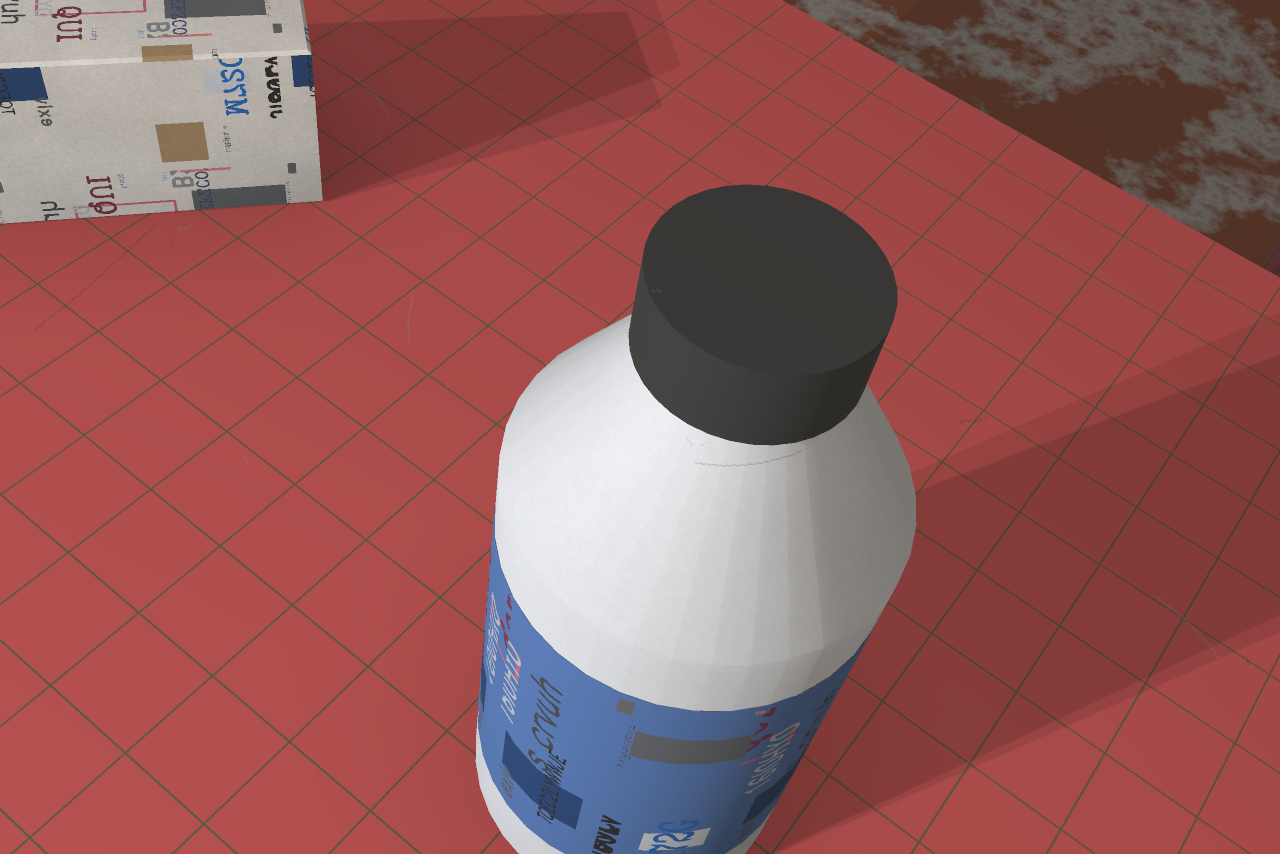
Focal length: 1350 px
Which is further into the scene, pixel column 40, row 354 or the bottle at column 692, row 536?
pixel column 40, row 354

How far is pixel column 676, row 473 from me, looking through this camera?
~16 cm

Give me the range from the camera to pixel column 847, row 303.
~16 cm

